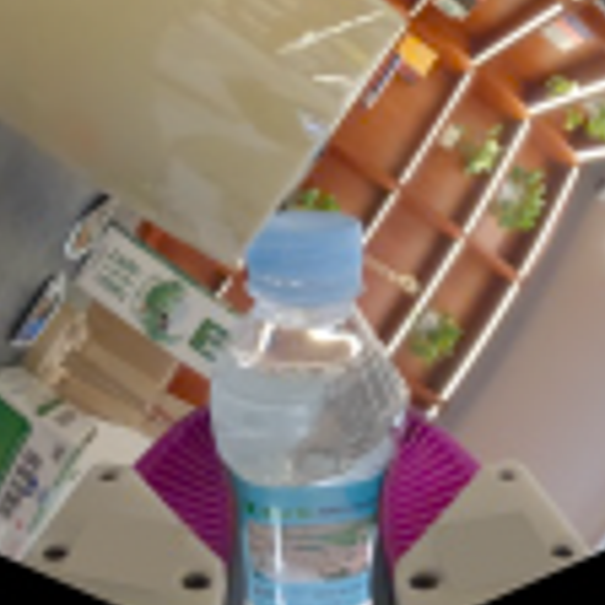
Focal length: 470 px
1. How far away from the viewer does the cream paper cup at (170, 40) sit, in metres? Answer in JSON.
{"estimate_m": 0.07}
2. Between pixel (62, 110) and pixel (380, 121), what's closest to the camera? Answer in JSON.
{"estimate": "pixel (62, 110)"}
3. farther from camera: pixel (521, 137) than pixel (72, 267)? Answer in JSON.
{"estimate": true}
4. depth of pixel (580, 267)
(Unit: metres) Answer in JSON.
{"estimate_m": 2.26}
5. Distance of the cream paper cup at (170, 40) relative to pixel (521, 137), in metres? Answer in JSON.
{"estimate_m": 2.65}
6. Please estimate how far pixel (72, 267) lies from pixel (478, 397). (Unit: metres) Answer in JSON.
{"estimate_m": 2.56}
7. How far is pixel (380, 175) from me, looking through this camera, in metres? Answer in JSON.
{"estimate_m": 2.27}
8. I want to know how far pixel (478, 397) is from the camera. (Unit: metres) Answer in JSON.
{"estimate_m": 2.52}
